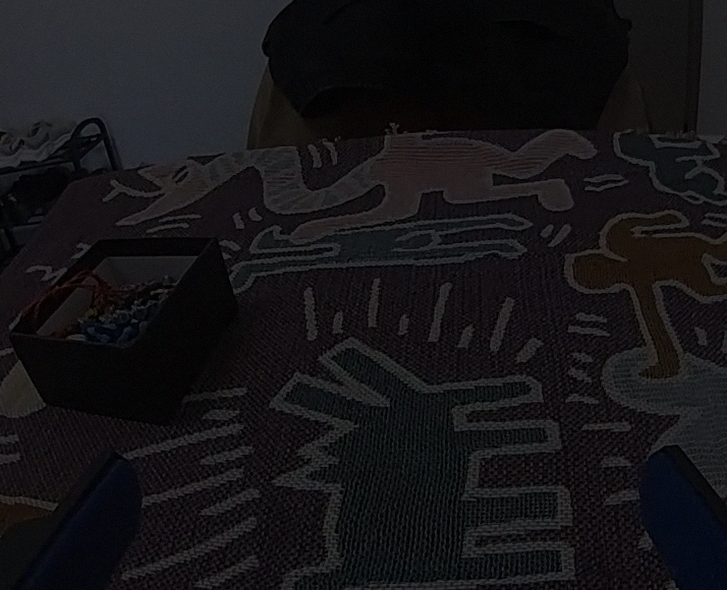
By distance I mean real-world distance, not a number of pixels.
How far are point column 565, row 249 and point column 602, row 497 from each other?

Approx. 21.9 cm.

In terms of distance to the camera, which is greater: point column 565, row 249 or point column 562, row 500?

Point column 565, row 249.

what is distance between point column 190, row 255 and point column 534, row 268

Approx. 23.9 cm.

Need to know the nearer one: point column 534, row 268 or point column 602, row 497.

Point column 602, row 497.

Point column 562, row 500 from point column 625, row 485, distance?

Approx. 3.2 cm.

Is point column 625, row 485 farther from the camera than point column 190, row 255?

No.

